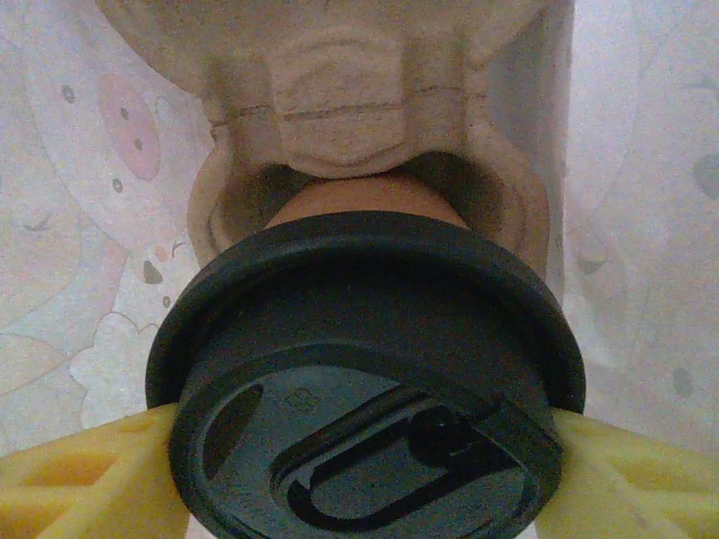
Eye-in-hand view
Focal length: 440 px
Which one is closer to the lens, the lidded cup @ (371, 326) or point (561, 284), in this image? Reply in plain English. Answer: Pretty sure it's the lidded cup @ (371, 326).
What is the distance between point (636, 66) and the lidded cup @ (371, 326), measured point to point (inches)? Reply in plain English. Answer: Roughly 4.9 in in a straight line.
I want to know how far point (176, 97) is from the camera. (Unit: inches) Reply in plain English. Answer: Somewhere near 5.9 in.
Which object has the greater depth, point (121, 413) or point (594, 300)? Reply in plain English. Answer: The farther one is point (121, 413).
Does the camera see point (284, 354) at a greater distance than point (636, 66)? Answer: nope
